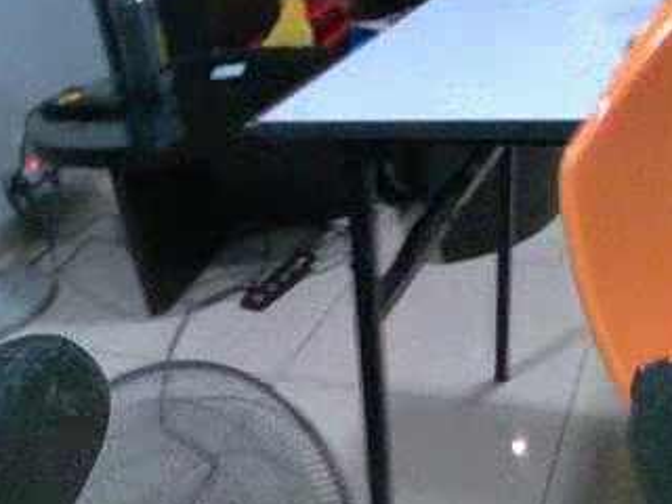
Prompt: Pixel [603, 139] to pixel [208, 397], how far?
[A] 338.4 cm [B] 68.5 cm [C] 198.7 cm [D] 116.7 cm
Response: [B] 68.5 cm

Prompt: Distance of pixel [82, 393] from the lens?
[A] 17.8 cm [B] 9.0 cm
Response: [B] 9.0 cm

Prompt: Check whether pixel [358, 303] lies at a greater depth than pixel [68, 385].
[A] Yes [B] No
Response: [A] Yes

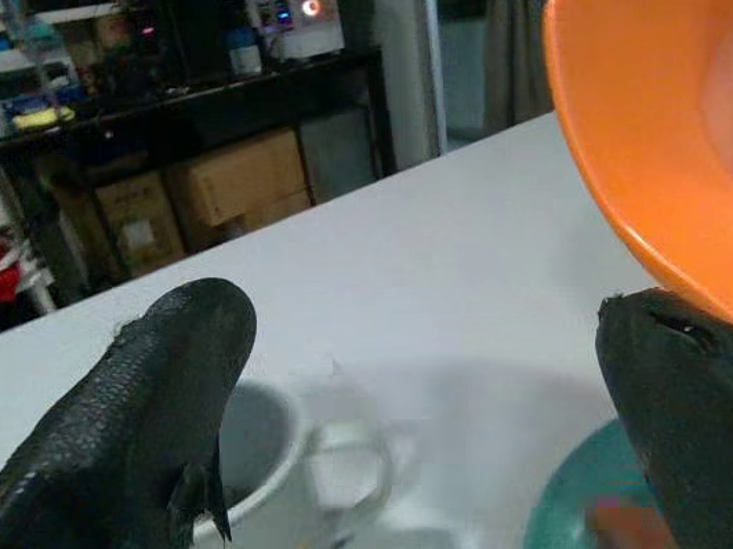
Prompt: Pixel [356, 527] to pixel [314, 367], how far?
[A] 20.8 cm [B] 34.5 cm [C] 12.5 cm
Response: [C] 12.5 cm

Prompt: Distance of pixel [378, 406] from the lens?
[A] 8.9 cm [B] 61.7 cm [C] 17.0 cm [D] 32.4 cm
Response: [D] 32.4 cm

Prompt: Check whether pixel [493, 403] lies at a greater depth than pixel [314, 367].
[A] Yes [B] No
Response: [B] No

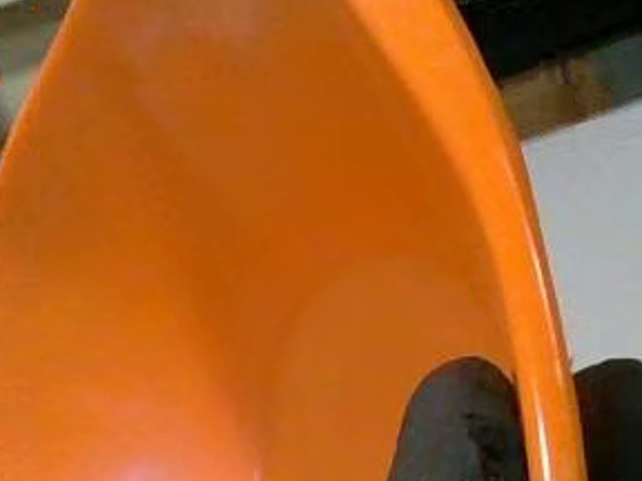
Prompt: Pixel [88, 241] to pixel [591, 437], how far?
[A] 53.7 cm [B] 14.9 cm [C] 28.3 cm
Response: [B] 14.9 cm

Prompt: Distance of pixel [88, 241] from the lens?
[A] 3.4 cm [B] 6.2 cm [C] 20.4 cm [D] 11.2 cm
Response: [C] 20.4 cm

Prompt: Check whether pixel [487, 426] lies at a greater depth than pixel [208, 361].
[A] Yes [B] No
Response: [B] No

